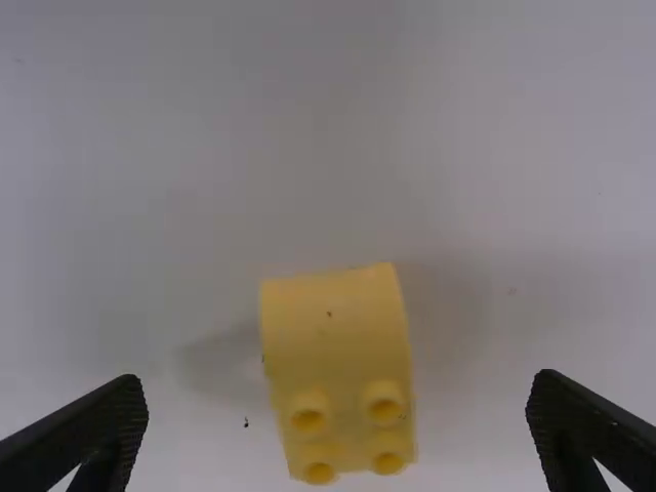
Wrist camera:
- depth to the yellow studded block at column 340, row 370 (centimeters): 9
- estimated depth of pixel column 159, row 33 (centimeters): 8
- pixel column 369, row 476 depth from viewpoint (centimeters): 13
